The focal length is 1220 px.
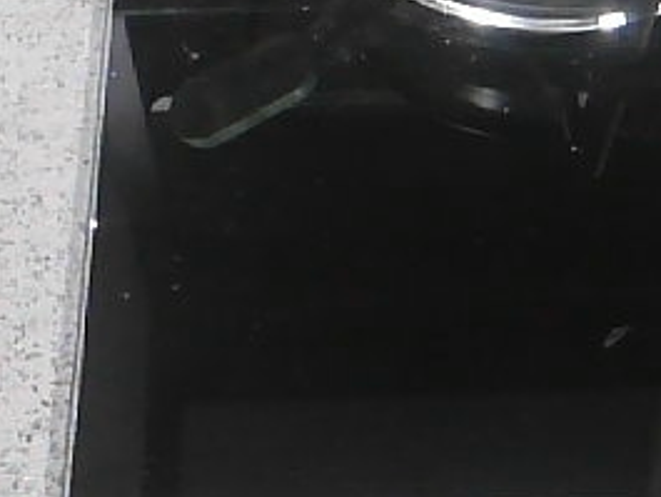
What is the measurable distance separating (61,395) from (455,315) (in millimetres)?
109

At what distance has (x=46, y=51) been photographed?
1.283ft

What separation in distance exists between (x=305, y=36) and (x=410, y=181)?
64mm

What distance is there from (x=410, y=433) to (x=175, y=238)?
3.49 inches

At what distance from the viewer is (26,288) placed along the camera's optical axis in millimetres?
348

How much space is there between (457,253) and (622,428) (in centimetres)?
6.6

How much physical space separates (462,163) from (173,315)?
3.81 inches

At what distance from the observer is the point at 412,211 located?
1.173ft

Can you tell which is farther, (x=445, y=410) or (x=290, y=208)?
(x=290, y=208)

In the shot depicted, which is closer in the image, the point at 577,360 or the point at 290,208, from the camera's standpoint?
the point at 577,360

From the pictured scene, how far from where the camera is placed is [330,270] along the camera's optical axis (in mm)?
348

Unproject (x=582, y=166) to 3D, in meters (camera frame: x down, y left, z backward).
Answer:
(-0.025, -0.075, -0.364)

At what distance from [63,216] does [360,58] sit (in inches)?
4.11

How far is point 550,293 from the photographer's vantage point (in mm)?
343

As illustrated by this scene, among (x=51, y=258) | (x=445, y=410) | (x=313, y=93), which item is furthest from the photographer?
(x=313, y=93)

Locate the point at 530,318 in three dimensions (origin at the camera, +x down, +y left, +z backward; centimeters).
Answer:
(1.9, -5.5, -34.0)

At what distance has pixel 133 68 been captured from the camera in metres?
0.39

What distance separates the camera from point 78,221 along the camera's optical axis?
0.36m

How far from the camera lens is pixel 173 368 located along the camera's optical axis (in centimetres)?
33.4

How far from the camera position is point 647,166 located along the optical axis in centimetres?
36.4

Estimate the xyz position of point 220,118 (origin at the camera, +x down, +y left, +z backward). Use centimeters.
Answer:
(-4.0, 3.4, -37.5)

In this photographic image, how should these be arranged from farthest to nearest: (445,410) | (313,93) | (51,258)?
(313,93) → (51,258) → (445,410)

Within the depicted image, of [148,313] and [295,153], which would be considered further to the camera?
[295,153]
